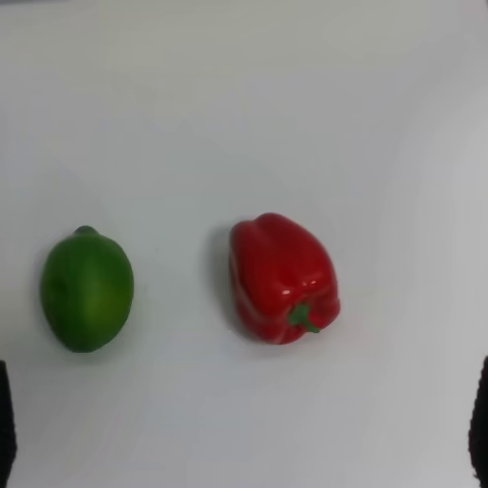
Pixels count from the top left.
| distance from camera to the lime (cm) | 41 |
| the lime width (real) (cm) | 7 |
